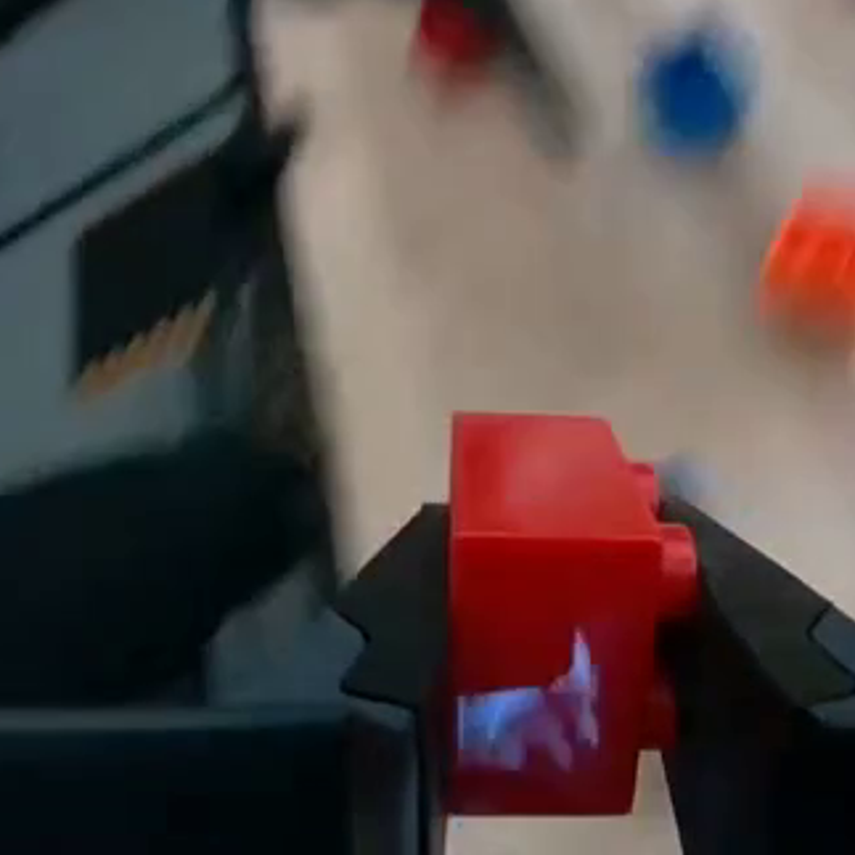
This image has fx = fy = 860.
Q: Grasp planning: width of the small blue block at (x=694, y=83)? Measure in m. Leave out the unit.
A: 0.040
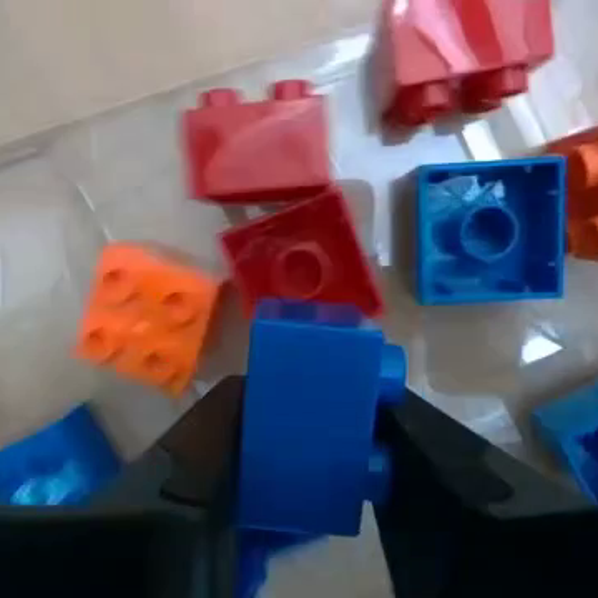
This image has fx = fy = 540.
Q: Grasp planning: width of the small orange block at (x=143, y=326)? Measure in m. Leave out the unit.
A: 0.031
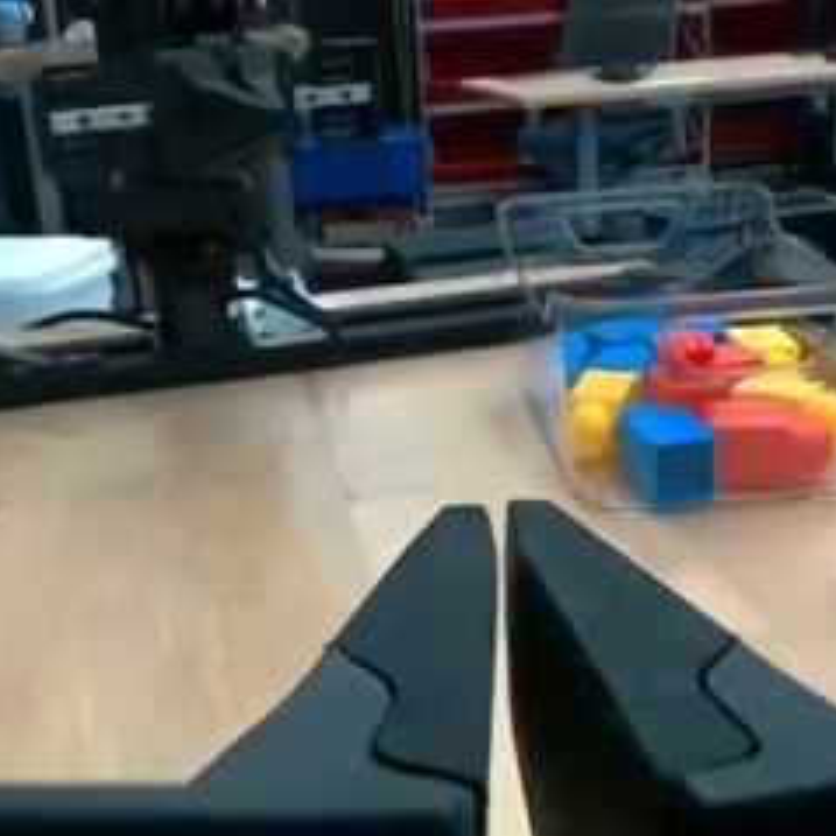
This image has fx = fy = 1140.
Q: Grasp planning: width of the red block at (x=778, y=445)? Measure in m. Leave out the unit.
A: 0.057
